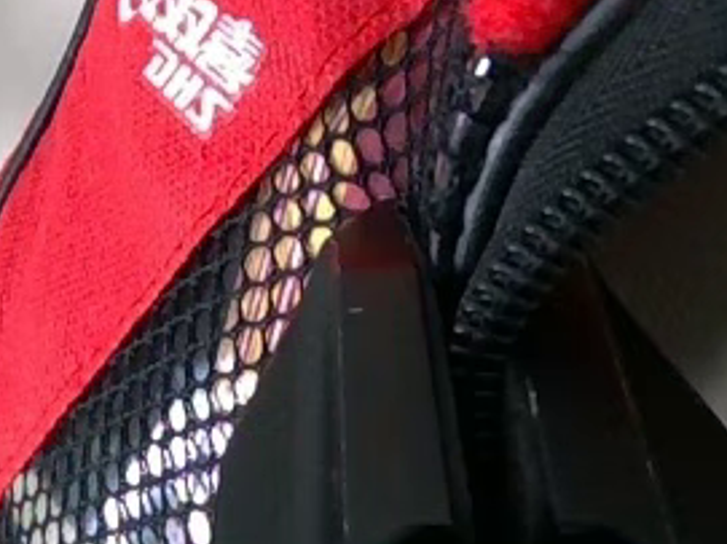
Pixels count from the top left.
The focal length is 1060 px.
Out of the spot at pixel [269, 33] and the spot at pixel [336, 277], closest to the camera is the spot at pixel [336, 277].
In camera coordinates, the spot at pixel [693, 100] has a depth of 60mm.
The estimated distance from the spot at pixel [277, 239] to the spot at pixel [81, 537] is 50mm.
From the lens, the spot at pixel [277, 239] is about 109mm away.
